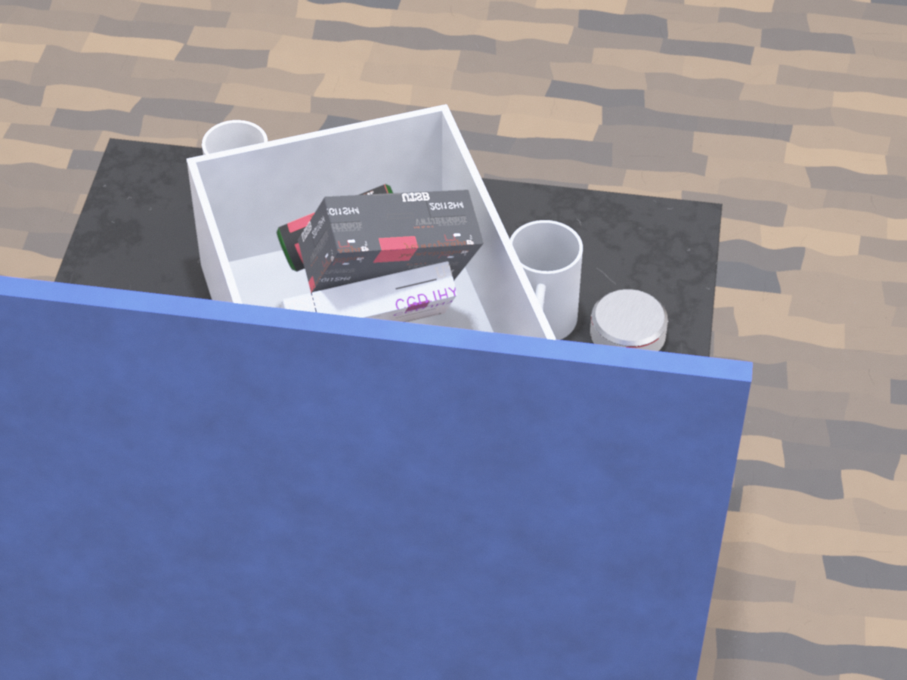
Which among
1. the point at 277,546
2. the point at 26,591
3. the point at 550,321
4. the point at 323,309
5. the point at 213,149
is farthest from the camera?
the point at 213,149

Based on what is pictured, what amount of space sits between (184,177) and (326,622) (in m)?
0.720

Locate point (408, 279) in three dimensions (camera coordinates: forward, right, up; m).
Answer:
(2.064, -0.047, 0.064)

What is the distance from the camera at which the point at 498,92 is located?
136.00 inches

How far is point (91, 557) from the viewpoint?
6.064 ft

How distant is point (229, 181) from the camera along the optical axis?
2188 mm

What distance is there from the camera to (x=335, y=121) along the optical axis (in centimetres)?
340.4

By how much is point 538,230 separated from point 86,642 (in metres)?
0.664

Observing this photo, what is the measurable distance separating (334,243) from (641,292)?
40.1 cm

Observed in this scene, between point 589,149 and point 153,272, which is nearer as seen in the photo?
point 153,272

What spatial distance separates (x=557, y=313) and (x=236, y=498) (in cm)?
55.6

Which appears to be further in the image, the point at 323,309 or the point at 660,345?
the point at 660,345

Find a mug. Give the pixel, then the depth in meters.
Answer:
(558, 258), 2.207 meters

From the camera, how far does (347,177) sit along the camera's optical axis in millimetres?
2241

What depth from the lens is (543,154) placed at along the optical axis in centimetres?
335.0

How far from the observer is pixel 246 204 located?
2.222m

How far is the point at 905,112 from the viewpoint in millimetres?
3424

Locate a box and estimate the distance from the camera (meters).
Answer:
[385, 296], 2.056 meters

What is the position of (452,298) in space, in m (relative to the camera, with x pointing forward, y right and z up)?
(2.076, -0.001, 0.045)
